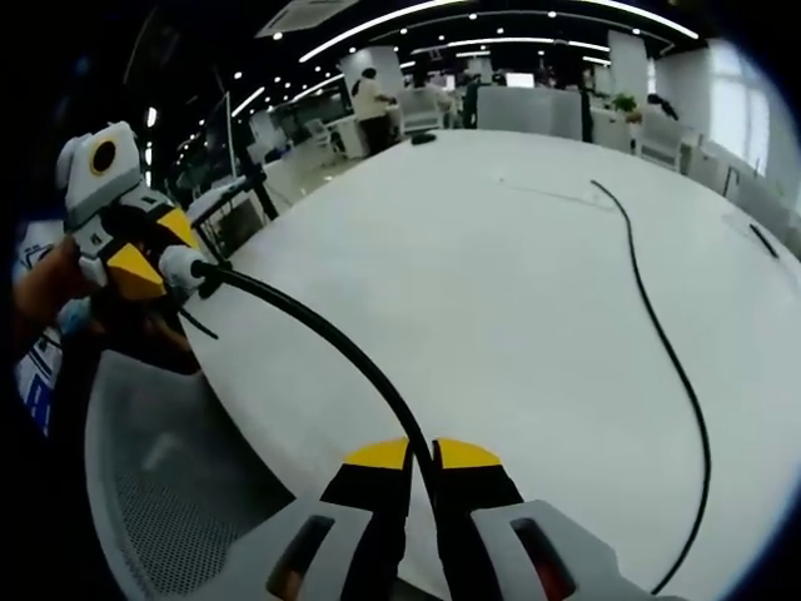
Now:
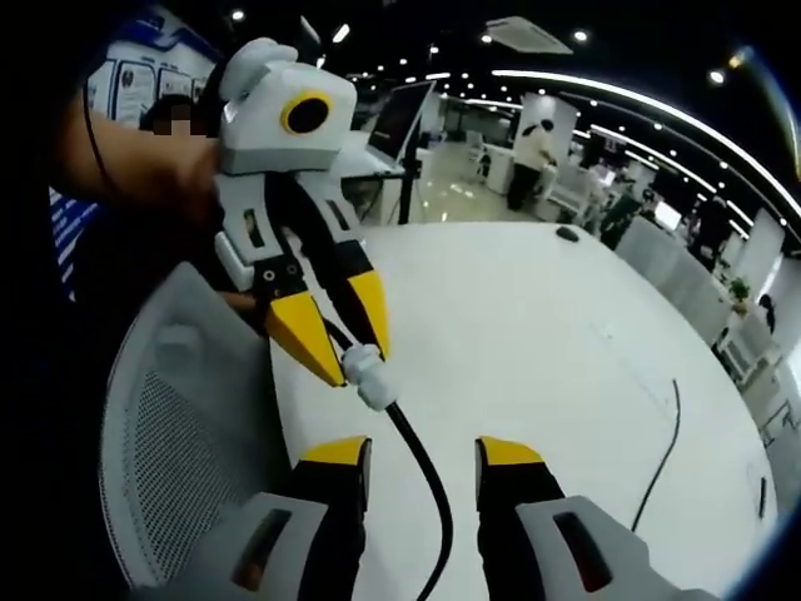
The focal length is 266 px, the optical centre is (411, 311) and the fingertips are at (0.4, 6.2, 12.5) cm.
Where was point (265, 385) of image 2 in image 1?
[219, 412]
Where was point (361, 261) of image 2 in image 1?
[168, 210]
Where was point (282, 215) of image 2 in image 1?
[116, 228]
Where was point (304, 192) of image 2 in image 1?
[126, 205]
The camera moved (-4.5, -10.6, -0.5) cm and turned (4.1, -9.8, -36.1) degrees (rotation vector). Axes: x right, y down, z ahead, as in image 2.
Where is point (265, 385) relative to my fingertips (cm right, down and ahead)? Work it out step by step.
Same point in image 1: (219, 412)
Lens distortion: too large to triangulate
Depth by eye ≈ 30.1 cm
Right of the camera ≈ -19.2 cm
Down from the camera ≈ 9.7 cm
Offset = (right, down, depth) - fingertips = (-19.2, 9.7, 30.1) - (0.4, 6.2, 12.5) = (-19.6, 3.5, 17.6) cm
If I closed now, would that point be between the fingertips? no
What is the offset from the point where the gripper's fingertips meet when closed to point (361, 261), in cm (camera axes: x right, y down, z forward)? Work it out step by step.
Same point in image 1: (168, 210)
Lens distortion: too large to triangulate
Depth by eye ≈ 14.1 cm
Right of the camera ≈ -2.8 cm
Down from the camera ≈ -2.7 cm
Offset = (right, down, depth) - fingertips = (-2.8, -2.7, 14.1) - (0.4, 6.2, 12.5) = (-3.2, -8.9, 1.6) cm
If I closed now, would that point be between the fingertips? no
